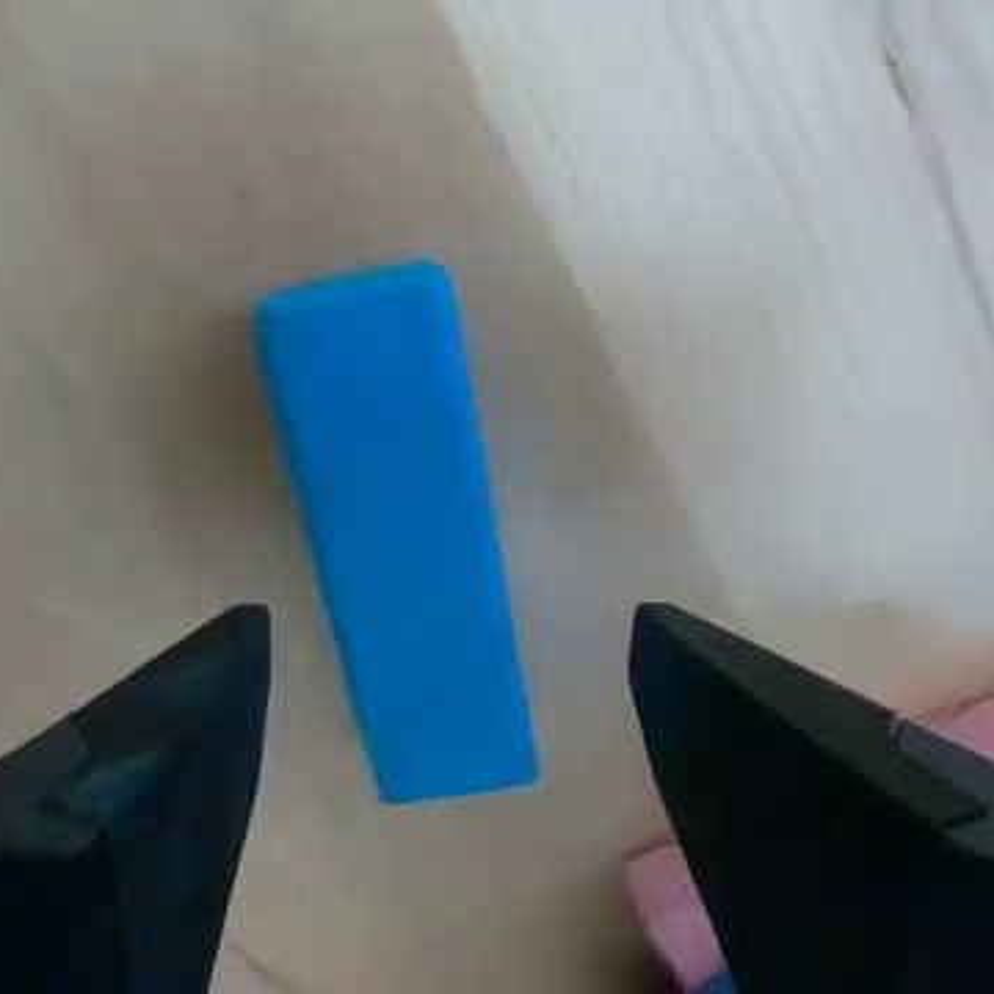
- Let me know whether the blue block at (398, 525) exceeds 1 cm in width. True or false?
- true
